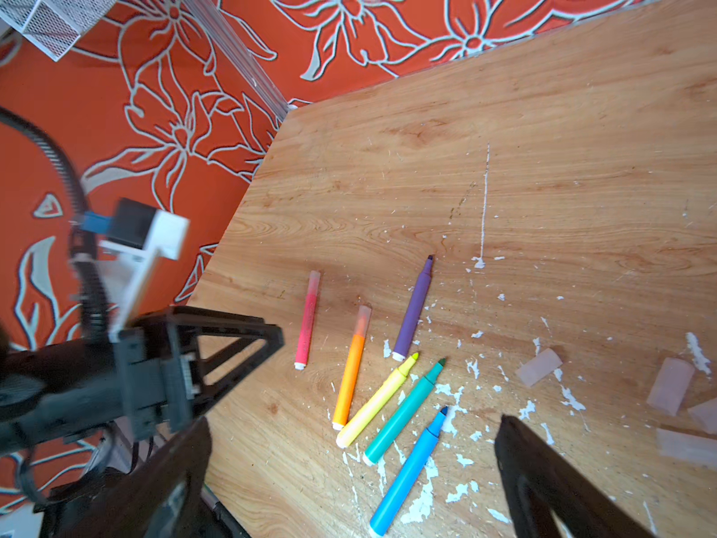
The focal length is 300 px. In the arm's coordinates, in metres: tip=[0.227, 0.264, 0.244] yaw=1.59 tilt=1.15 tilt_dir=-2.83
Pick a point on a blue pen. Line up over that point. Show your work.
Blue pen: at (395, 497)
Going straight down, the gripper lands at: (500, 467)
Error right in the image ≈ -0.091 m
Error up in the image ≈ -0.021 m
Image right, in the arm's axes = (cos(yaw), sin(yaw)) = (cos(1.59), sin(1.59)) = (-0.019, 1.000)
Image up, in the arm's axes = (-sin(yaw), cos(yaw)) = (-1.000, -0.019)
Move = error right * image right + error up * image up = -0.091 * (-0.019, 1.000) + (-0.021) * (-1.000, -0.019) = (0.023, -0.091) m
Target = tip + move = (0.227, 0.264) + (0.023, -0.091) = (0.250, 0.173) m
Distance to move = sqrt(0.023^2 + (-0.091)^2) = 0.094 m
Lined up already (within 0.02 m)? 0.094 >= 0.02, so no
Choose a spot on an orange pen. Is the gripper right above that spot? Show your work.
Orange pen: at (353, 363)
Going straight down, the gripper lands at: (500, 467)
Error right in the image ≈ -0.138 m
Error up in the image ≈ 0.099 m
Image right, in the arm's axes = (cos(yaw), sin(yaw)) = (cos(1.59), sin(1.59)) = (-0.019, 1.000)
Image up, in the arm's axes = (-sin(yaw), cos(yaw)) = (-1.000, -0.019)
Move = error right * image right + error up * image up = -0.138 * (-0.019, 1.000) + 0.099 * (-1.000, -0.019) = (-0.096, -0.140) m
Target = tip + move = (0.227, 0.264) + (-0.096, -0.140) = (0.131, 0.124) m
Distance to move = sqrt((-0.096)^2 + (-0.140)^2) = 0.170 m
Lined up (within 0.02 m)? 0.170 >= 0.02, so no
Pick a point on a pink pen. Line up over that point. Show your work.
Pink pen: at (305, 335)
Going straight down, the gripper lands at: (500, 467)
Error right in the image ≈ -0.213 m
Error up in the image ≈ 0.145 m
Image right, in the arm's axes = (cos(yaw), sin(yaw)) = (cos(1.59), sin(1.59)) = (-0.019, 1.000)
Image up, in the arm's axes = (-sin(yaw), cos(yaw)) = (-1.000, -0.019)
Move = error right * image right + error up * image up = -0.213 * (-0.019, 1.000) + 0.145 * (-1.000, -0.019) = (-0.141, -0.216) m
Target = tip + move = (0.227, 0.264) + (-0.141, -0.216) = (0.086, 0.048) m
Distance to move = sqrt((-0.141)^2 + (-0.216)^2) = 0.258 m
Lined up already (within 0.02 m)? 0.258 >= 0.02, so no
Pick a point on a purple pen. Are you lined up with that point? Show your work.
Purple pen: at (413, 312)
Going straight down, the gripper lands at: (500, 467)
Error right in the image ≈ -0.056 m
Error up in the image ≈ 0.140 m
Image right, in the arm's axes = (cos(yaw), sin(yaw)) = (cos(1.59), sin(1.59)) = (-0.019, 1.000)
Image up, in the arm's axes = (-sin(yaw), cos(yaw)) = (-1.000, -0.019)
Move = error right * image right + error up * image up = -0.056 * (-0.019, 1.000) + 0.140 * (-1.000, -0.019) = (-0.139, -0.059) m
Target = tip + move = (0.227, 0.264) + (-0.139, -0.059) = (0.088, 0.205) m
Distance to move = sqrt((-0.139)^2 + (-0.059)^2) = 0.151 m
Lined up (within 0.02 m)? 0.151 >= 0.02, so no
